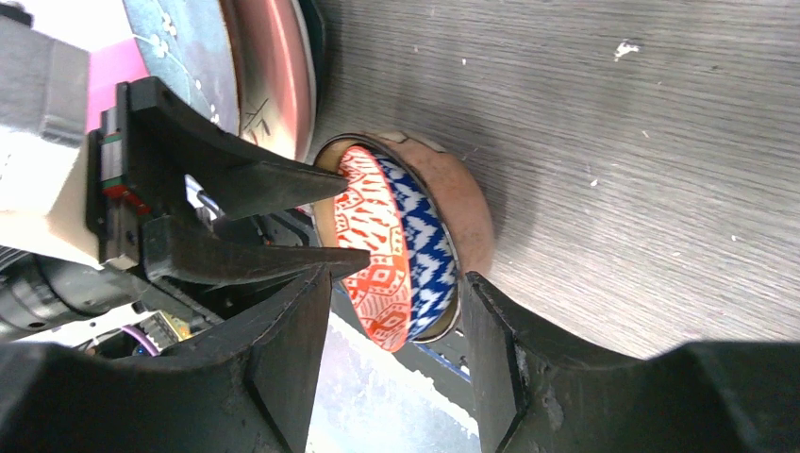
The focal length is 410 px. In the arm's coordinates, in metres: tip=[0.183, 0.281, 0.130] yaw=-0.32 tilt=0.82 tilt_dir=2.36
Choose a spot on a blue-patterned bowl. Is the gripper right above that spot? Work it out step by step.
Blue-patterned bowl: pixel (431, 260)
Going straight down, the gripper lands at: (544, 179)
Error right in the picture ≈ -0.012 m
Error up in the picture ≈ -0.018 m
Picture right, in the arm's axes = (cos(yaw), sin(yaw)) = (cos(-0.32), sin(-0.32)) = (0.949, -0.315)
Picture up, in the arm's axes = (-sin(yaw), cos(yaw)) = (0.315, 0.949)
Move = error right × picture right + error up × picture up = -0.012 × (0.949, -0.315) + (-0.018) × (0.315, 0.949) = (-0.017, -0.013) m
New position = tip + move = (0.183, 0.281) + (-0.017, -0.013) = (0.166, 0.268) m
Length of the move = √((-0.017)² + (-0.013)²) = 0.021 m
Lined up (within 0.02 m)? 0.021 ≥ 0.02, so no
